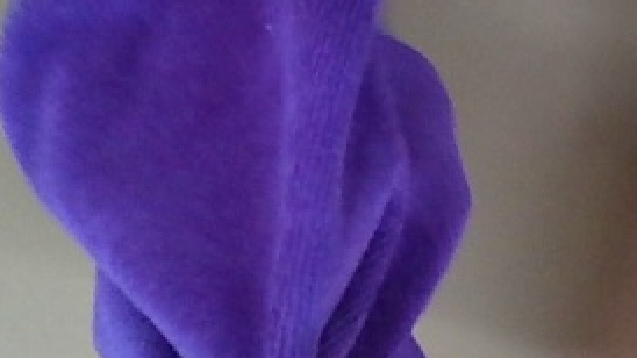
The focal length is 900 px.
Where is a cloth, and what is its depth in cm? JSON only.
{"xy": [215, 115], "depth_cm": 16.6}
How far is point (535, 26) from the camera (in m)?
0.330
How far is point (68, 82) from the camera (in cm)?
17.1
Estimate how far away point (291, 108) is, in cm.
16.3
